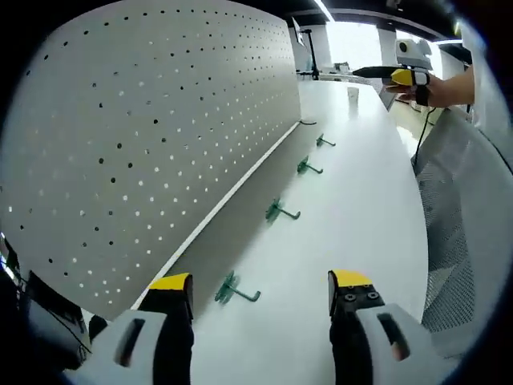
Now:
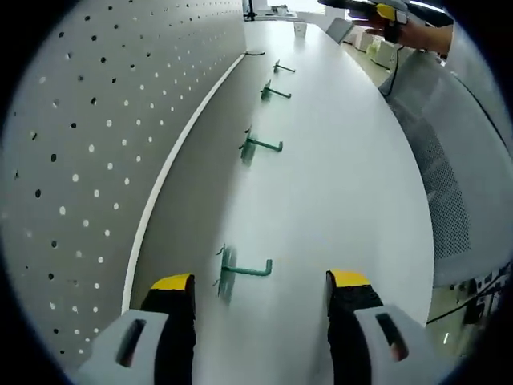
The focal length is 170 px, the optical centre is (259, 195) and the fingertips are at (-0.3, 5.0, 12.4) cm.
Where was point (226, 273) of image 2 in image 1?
[227, 290]
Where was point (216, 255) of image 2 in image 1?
[224, 277]
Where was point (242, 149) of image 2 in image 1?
[268, 213]
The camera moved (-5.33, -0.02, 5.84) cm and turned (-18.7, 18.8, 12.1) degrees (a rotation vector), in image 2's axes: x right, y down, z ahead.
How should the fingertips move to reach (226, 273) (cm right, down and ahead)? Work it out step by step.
In image 1: (227, 290)
Lens distortion: large, but it has little effect on this depth
Corrected for the turn = (227, 290) rotated by (18.7, -18.8, -12.1) degrees = (187, 242)
Parallax in x = 187 - 226 = -39 px
Pixels from centre = 187 - 259 = -72 px
Depth = (focal length · move right - pixels from centre · move ahead) / parallax = (170 · (-5.33) - (-72) · 5.84) / (-39) = (-906.1 - (-420.48)) / (-39) = -485.62 / (-39) = 12.5 cm
Right of the camera ≈ -2.6 cm
Down from the camera ≈ 6.3 cm
From the fingertips = (right, down, depth) - fingertips = (-2.6, 6.3, 12.5) - (-0.3, 5.0, 12.4) = (-2.3, 1.3, 0.1) cm
Between the fingers? maybe
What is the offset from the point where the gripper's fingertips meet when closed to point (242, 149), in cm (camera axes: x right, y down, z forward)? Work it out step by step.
In image 1: (268, 213)
Lens distortion: small
Corrected for the turn = (268, 213) rotated by (18.7, -18.8, -12.1) degrees = (208, 160)
Parallax in x = 208 - 242 = -34 px
Pixels from centre = 208 - 259 = -51 px
Depth = (focal length · move right - pixels from centre · move ahead) / parallax = (170 · (-5.33) - (-51) · 5.84) / (-34) = (-906.1 - (-297.84)) / (-34) = -608.26 / (-34) = 17.9 cm
Right of the camera ≈ -1.8 cm
Down from the camera ≈ -5.0 cm
From the fingertips = (right, down, depth) - fingertips = (-1.8, -5.0, 17.9) - (-0.3, 5.0, 12.4) = (-1.5, -10.0, 5.5) cm
Between the fingers? no
